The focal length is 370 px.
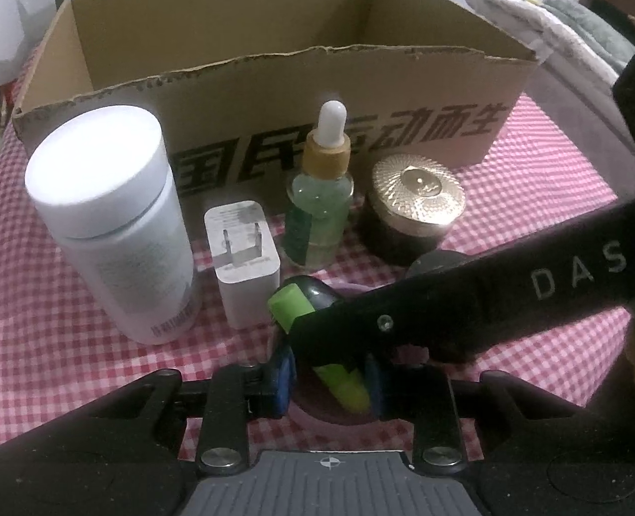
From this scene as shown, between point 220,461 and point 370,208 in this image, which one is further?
point 370,208

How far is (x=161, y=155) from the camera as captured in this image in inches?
4.45

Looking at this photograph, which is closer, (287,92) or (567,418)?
(567,418)

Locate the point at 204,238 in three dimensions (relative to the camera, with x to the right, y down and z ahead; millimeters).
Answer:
(-67, -12, 217)

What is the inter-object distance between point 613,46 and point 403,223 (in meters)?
0.88

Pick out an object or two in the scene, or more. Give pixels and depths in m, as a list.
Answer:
- dropper bottle [321, 211]: 0.179 m
- gold-lid jar [413, 196]: 0.198 m
- white bottle [115, 227]: 0.107 m
- cardboard box [280, 97]: 0.159 m
- white plug [245, 257]: 0.161 m
- desk [31, 331]: 0.169 m

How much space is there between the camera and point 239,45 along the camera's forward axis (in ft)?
1.06

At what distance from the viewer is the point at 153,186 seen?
112mm

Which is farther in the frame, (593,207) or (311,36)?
(311,36)

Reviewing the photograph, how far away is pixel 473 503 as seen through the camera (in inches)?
1.91

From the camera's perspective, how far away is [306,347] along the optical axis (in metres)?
0.13

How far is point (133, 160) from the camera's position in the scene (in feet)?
0.34

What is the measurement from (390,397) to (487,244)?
18.1cm

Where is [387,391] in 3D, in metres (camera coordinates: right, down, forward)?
(0.019, 0.036, 0.096)

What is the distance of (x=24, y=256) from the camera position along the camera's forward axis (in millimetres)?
193

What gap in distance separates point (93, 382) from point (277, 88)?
170 millimetres

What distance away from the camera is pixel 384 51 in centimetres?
15.8

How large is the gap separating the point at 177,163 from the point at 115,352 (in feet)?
0.34
